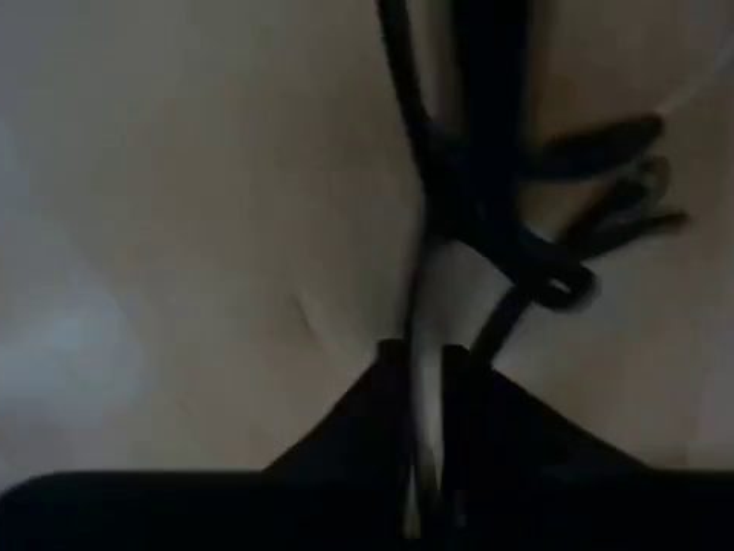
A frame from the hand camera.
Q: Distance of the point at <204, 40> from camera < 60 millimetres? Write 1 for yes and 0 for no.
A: 0
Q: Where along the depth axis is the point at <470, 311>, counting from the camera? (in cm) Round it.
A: That's 11 centimetres.
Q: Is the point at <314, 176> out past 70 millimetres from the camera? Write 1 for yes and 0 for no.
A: 1
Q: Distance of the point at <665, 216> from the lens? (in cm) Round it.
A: The camera is 10 centimetres from the point at <665, 216>.
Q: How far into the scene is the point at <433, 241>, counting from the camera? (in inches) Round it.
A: The point at <433, 241> sits about 4 inches away.
